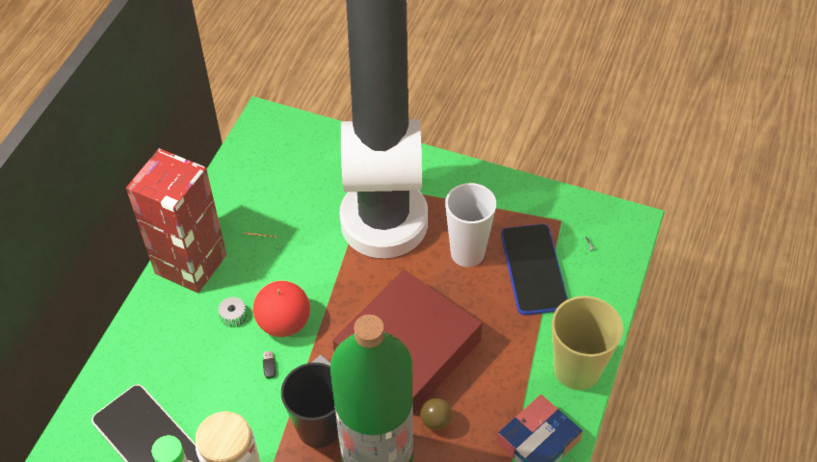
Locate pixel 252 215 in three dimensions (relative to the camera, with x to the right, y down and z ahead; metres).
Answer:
(-0.224, -0.023, 1.614)

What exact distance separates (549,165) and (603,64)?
398 mm

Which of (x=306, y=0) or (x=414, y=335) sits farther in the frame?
(x=306, y=0)

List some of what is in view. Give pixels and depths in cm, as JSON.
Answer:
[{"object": "phone", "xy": [533, 269], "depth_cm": 154.4}, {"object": "cup", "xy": [469, 234], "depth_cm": 148.2}]

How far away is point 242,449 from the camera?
4.059 feet

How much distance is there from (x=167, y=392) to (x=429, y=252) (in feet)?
1.326

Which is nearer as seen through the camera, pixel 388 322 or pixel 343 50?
pixel 388 322

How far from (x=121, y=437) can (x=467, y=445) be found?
1.415 feet

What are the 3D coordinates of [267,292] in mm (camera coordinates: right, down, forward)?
(-183, 79, 1456)

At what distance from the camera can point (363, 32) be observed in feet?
4.386

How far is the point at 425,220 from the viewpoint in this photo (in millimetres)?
1564

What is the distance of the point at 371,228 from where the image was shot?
1553 mm

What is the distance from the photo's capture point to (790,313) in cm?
260.1

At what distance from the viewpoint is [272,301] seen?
1.445 metres

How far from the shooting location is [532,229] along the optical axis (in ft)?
5.196

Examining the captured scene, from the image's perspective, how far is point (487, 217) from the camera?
1.464 meters

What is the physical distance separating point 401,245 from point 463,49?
1.669 m
